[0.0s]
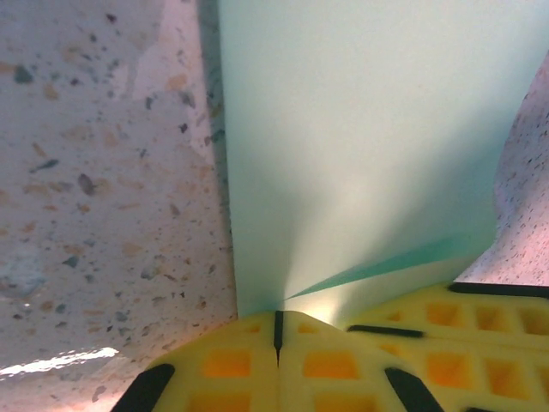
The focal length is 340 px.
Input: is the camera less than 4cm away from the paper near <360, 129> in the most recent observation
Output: No.
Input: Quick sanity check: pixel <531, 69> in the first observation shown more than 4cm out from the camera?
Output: Yes.
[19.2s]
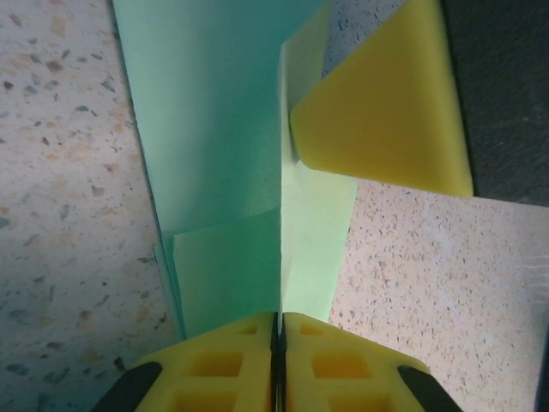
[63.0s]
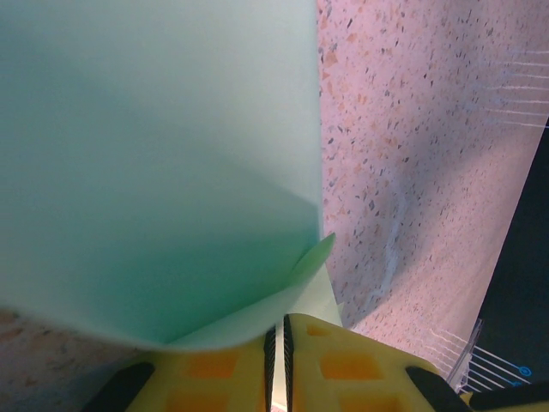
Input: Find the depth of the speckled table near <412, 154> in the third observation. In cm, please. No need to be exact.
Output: 14
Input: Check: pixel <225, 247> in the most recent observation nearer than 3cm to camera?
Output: No.
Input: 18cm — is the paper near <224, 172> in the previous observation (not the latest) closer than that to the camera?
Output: Yes.
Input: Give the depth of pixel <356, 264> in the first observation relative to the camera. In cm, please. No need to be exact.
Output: 10
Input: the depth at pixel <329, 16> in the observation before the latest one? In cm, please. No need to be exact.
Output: 17
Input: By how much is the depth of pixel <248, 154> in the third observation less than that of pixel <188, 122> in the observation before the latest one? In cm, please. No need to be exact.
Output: 3
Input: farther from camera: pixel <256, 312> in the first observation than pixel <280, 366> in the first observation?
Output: Yes.
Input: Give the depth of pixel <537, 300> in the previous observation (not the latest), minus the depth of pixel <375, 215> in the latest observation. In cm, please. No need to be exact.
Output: 21
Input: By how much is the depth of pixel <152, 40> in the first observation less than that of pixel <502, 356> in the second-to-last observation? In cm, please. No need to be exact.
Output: 20
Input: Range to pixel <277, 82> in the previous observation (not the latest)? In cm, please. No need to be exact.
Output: 13
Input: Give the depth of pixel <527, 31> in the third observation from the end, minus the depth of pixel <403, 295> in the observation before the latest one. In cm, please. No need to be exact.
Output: -8
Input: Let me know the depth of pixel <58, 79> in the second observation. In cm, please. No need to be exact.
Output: 8
